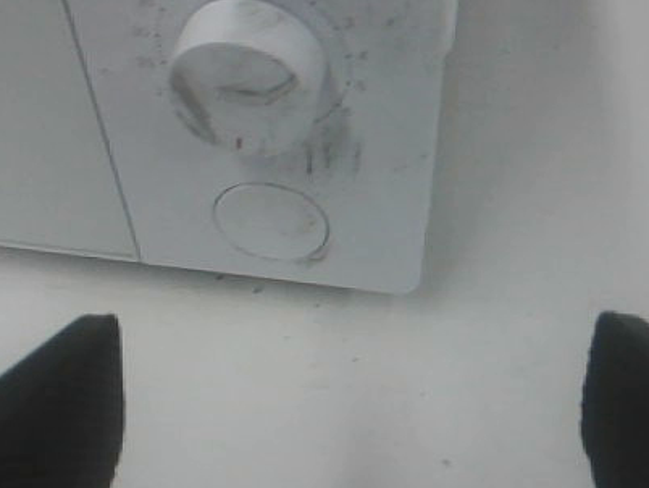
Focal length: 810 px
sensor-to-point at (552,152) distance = 33.5 cm
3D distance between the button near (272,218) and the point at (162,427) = 7.2 cm
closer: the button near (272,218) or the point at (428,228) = the button near (272,218)
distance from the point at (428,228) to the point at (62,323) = 13.4 cm
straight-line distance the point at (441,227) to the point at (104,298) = 12.5 cm
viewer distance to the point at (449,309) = 28.3 cm
